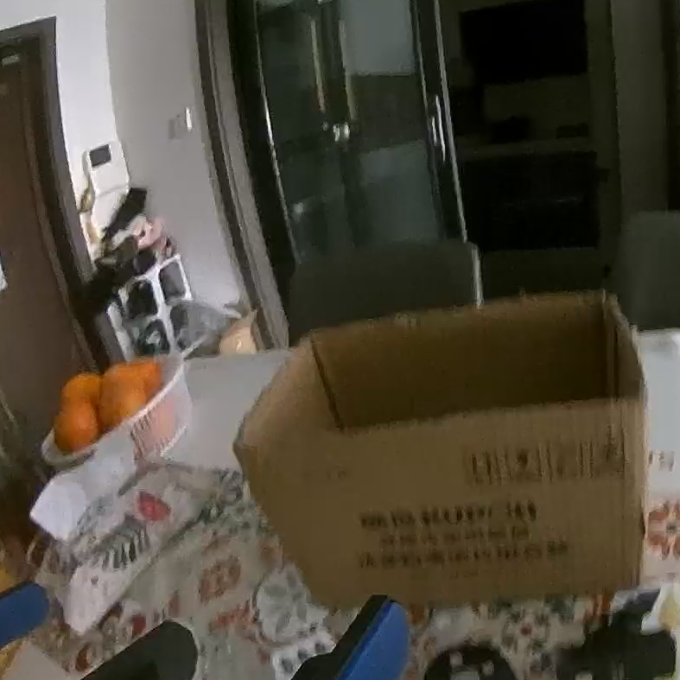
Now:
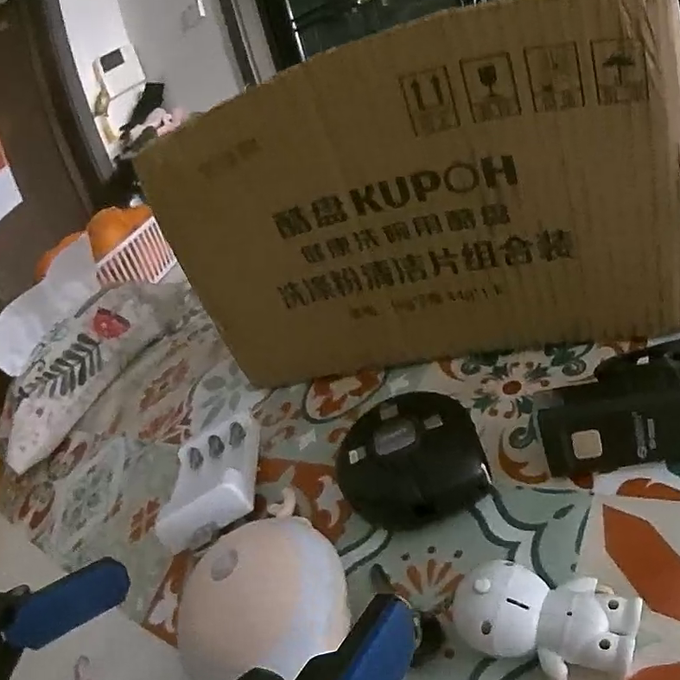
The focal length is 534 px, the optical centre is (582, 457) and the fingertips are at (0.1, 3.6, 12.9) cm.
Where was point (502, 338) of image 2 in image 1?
[515, 591]
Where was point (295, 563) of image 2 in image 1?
out of view
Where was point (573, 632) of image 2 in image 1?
out of view
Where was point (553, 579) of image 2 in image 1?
out of view
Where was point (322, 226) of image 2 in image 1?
[397, 527]
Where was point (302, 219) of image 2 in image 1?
[382, 521]
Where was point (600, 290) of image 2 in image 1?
[584, 569]
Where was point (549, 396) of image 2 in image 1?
[559, 653]
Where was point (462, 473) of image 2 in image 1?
out of view
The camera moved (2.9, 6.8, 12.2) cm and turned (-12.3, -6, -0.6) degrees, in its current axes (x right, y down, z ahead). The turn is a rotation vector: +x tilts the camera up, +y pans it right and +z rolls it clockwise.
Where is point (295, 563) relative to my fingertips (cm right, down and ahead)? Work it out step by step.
In image 1: out of view, so can't triangulate
Depth ≈ 14.0 cm
Right of the camera ≈ -8.6 cm
Down from the camera ≈ 3.2 cm
Offset = (right, down, depth) − fingertips = (-8.6, 3.2, 14.0) − (0.1, 3.6, 12.9) = (-8.7, -0.4, 1.1) cm
Between the fingers? no
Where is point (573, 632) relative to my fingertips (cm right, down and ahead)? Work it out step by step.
In image 1: out of view, so can't triangulate
Depth ≈ 13.4 cm
Right of the camera ≈ -0.2 cm
Down from the camera ≈ 4.6 cm
Offset = (right, down, depth) − fingertips = (-0.2, 4.6, 13.4) − (0.1, 3.6, 12.9) = (-0.3, 1.0, 0.5) cm
Between the fingers? maybe
